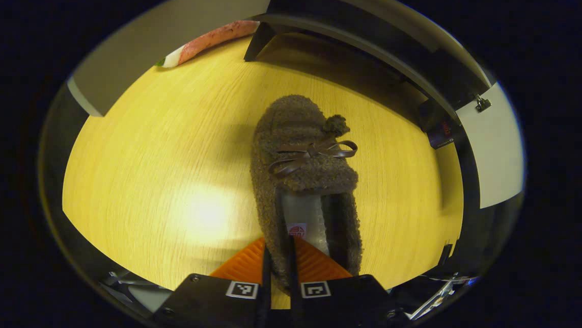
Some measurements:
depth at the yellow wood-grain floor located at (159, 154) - 15.3 centimeters.
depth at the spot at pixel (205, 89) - 20.3 centimeters.
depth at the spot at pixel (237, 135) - 18.6 centimeters.
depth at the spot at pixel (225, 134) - 18.3 centimeters.
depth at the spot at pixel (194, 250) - 12.7 centimeters.
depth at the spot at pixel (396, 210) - 20.7 centimeters.
